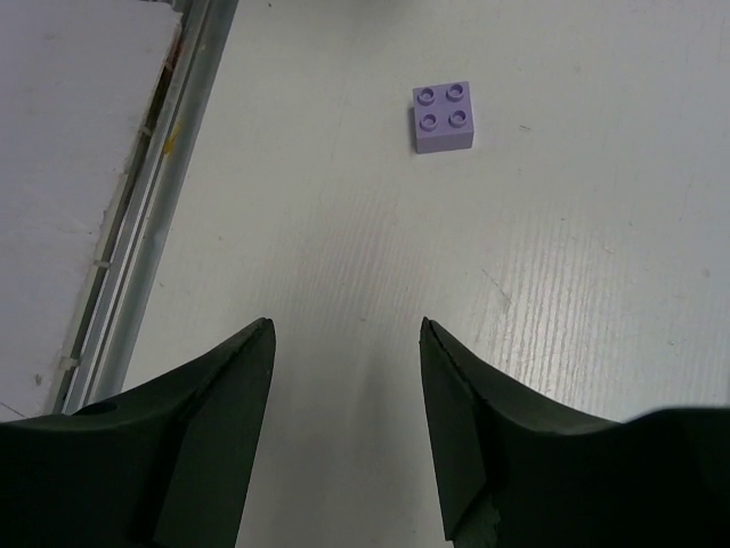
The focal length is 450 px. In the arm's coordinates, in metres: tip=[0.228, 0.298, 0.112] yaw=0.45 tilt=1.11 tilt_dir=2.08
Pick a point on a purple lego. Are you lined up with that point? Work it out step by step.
Purple lego: at (441, 107)
Where the gripper would land, going straight down: (376, 350)
Gap right in the picture ≈ 0.038 m
Gap up in the picture ≈ 0.130 m
Picture right, in the arm's axes = (cos(yaw), sin(yaw)) = (cos(0.45), sin(0.45)) = (0.900, 0.435)
Picture up, in the arm's axes = (-sin(yaw), cos(yaw)) = (-0.435, 0.900)
Move = gap right × picture right + gap up × picture up = 0.038 × (0.900, 0.435) + 0.130 × (-0.435, 0.900) = (-0.022, 0.134) m
New position = tip + move = (0.228, 0.298) + (-0.022, 0.134) = (0.206, 0.432) m
Length of the move = √((-0.022)² + 0.134²) = 0.136 m
Lined up (within 0.02 m)? 0.136 ≥ 0.02, so no
